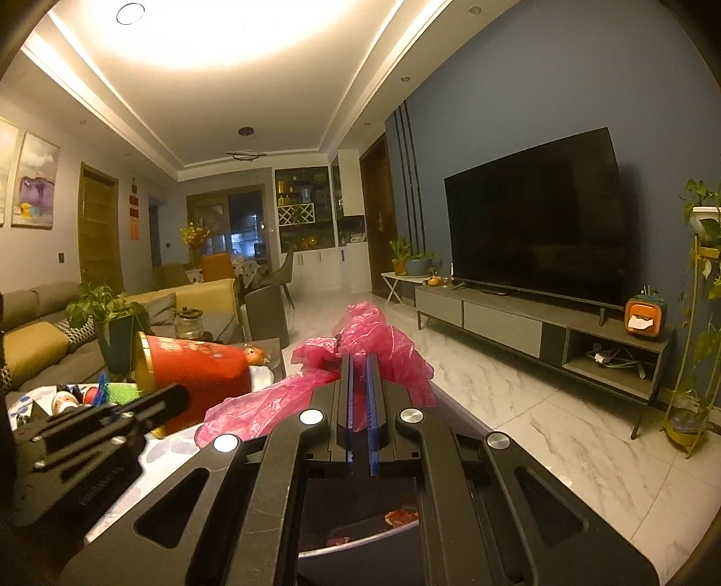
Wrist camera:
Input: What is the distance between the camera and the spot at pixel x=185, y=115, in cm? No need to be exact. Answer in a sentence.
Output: The distance from the camera to the spot at pixel x=185, y=115 is 231 cm.
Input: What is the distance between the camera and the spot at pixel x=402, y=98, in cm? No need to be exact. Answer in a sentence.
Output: The distance from the camera to the spot at pixel x=402, y=98 is 253 cm.
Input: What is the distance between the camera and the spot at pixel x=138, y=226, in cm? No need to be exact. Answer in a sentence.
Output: The distance from the camera to the spot at pixel x=138, y=226 is 310 cm.
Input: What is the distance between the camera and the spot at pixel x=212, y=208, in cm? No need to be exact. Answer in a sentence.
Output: The distance from the camera to the spot at pixel x=212, y=208 is 439 cm.
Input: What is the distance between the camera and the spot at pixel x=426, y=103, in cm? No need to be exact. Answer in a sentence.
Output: The distance from the camera to the spot at pixel x=426, y=103 is 221 cm.
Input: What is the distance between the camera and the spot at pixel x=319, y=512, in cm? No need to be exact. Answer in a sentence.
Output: The distance from the camera to the spot at pixel x=319, y=512 is 30 cm.
